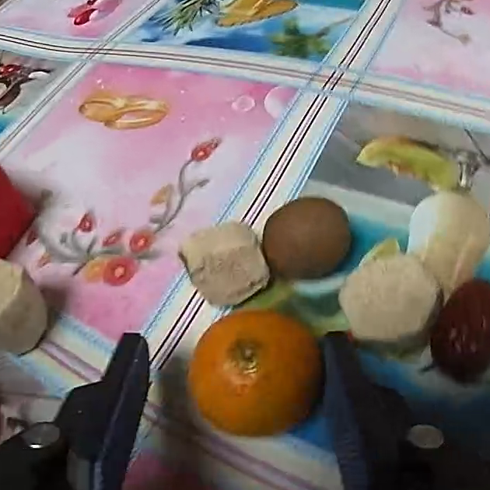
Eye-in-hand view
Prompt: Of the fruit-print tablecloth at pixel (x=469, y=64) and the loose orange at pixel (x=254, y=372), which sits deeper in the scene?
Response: The fruit-print tablecloth.

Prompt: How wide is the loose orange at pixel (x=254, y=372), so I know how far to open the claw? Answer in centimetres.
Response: 3.1 centimetres.

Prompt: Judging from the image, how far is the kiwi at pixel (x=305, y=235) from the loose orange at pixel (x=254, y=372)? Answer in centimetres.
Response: 4.4 centimetres.

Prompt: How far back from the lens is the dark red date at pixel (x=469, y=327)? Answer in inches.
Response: 4.2 inches.

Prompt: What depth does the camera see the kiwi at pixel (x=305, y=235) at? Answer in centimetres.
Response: 13.1 centimetres.

